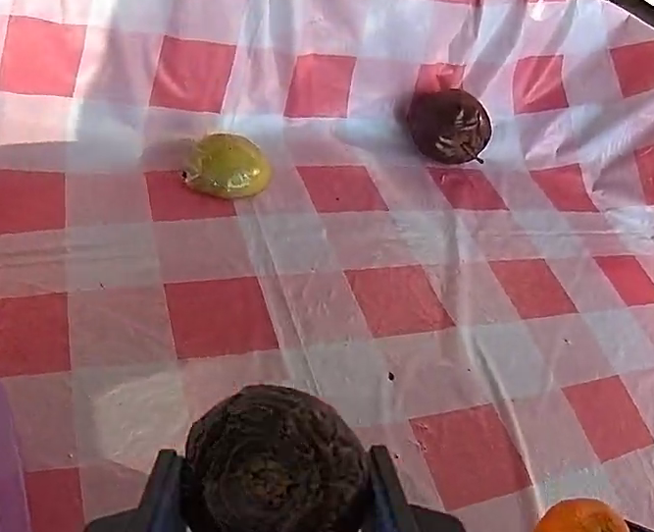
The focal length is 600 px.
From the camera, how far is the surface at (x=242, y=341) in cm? That's 32.7 cm.
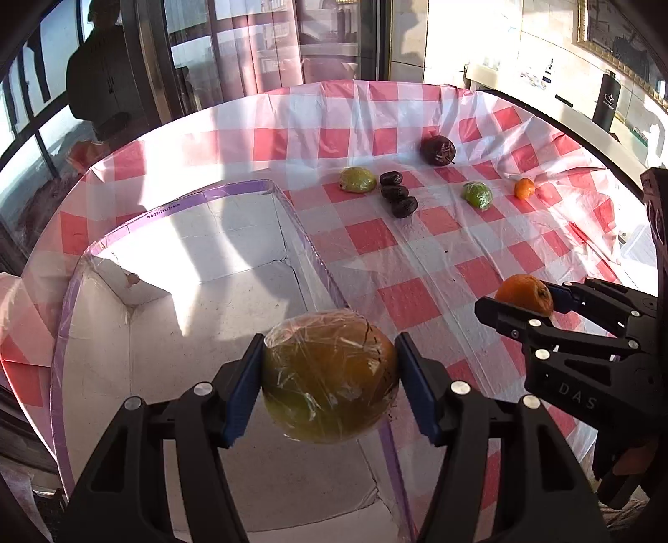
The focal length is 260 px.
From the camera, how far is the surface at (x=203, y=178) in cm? That's 33.7 cm.
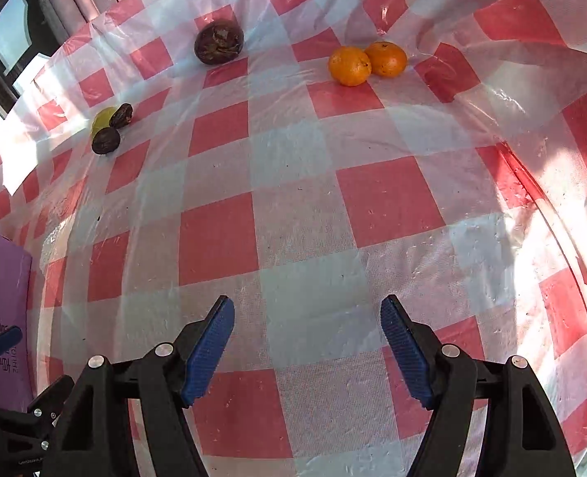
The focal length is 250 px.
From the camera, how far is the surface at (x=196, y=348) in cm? That's 7.7 cm.
